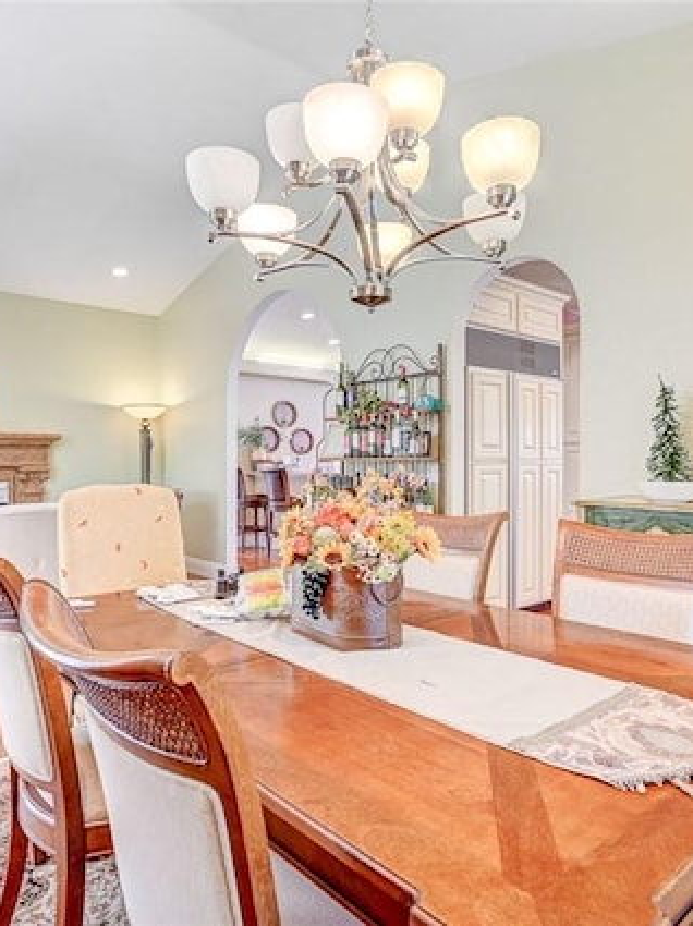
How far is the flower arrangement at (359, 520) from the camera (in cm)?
156.5
